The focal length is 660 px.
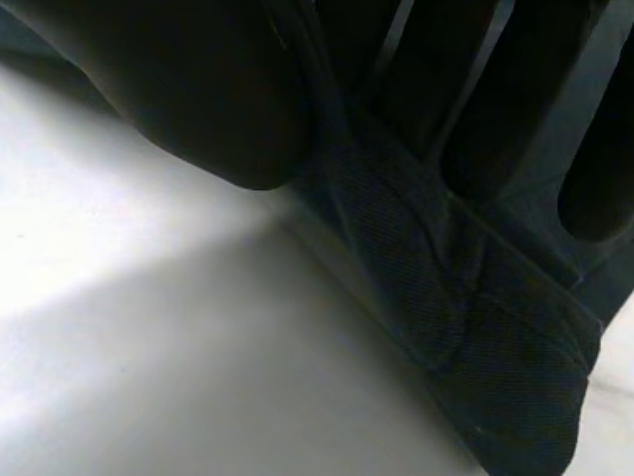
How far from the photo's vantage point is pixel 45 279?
139mm

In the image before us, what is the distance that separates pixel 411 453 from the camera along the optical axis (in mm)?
137

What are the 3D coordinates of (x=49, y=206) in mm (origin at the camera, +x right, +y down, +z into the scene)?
(-58, -7, 151)

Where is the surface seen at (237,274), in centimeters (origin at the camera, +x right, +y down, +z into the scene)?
(-1.7, 0.8, 15.3)

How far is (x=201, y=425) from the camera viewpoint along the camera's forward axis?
0.129m

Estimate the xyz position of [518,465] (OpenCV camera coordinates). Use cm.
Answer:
(4.0, 4.5, 12.8)

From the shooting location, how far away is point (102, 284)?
142 millimetres

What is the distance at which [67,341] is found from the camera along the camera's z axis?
13.2 cm

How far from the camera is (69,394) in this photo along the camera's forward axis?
126 mm

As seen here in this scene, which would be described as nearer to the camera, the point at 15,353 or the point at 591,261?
the point at 15,353

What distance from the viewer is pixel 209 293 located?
0.147 metres

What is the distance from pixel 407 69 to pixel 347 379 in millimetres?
68

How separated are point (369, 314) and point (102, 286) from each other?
58mm

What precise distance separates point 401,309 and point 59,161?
8.8 centimetres

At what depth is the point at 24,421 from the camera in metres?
0.121

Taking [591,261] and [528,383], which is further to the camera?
[591,261]

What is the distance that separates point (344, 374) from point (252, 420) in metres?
0.023

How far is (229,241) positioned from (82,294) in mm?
35

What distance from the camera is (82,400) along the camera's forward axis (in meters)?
0.126

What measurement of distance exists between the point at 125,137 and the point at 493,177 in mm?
93
